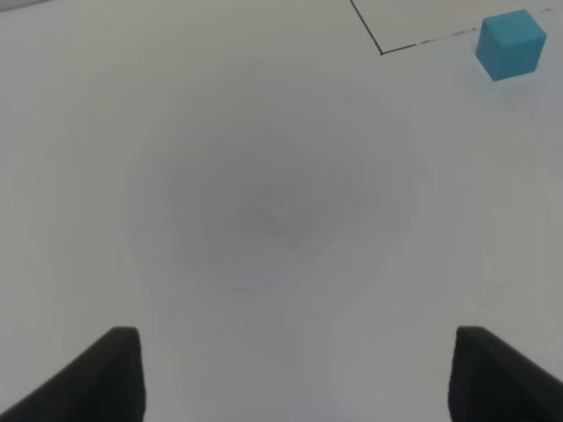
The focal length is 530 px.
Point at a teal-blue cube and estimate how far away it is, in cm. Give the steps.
Pixel: (511, 39)
Endpoints: (476, 52), (546, 36)
Size in pixels = √((546 − 476)² + (52 − 36)²) = 72 px
Actual size ≈ 5.7 cm
Depth = focal length × actual size ÷ size in pixels = 530 × 5.7 ÷ 72 = 42.0 cm
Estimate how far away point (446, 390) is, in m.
0.097
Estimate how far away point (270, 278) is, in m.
0.349
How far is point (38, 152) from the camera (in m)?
0.435
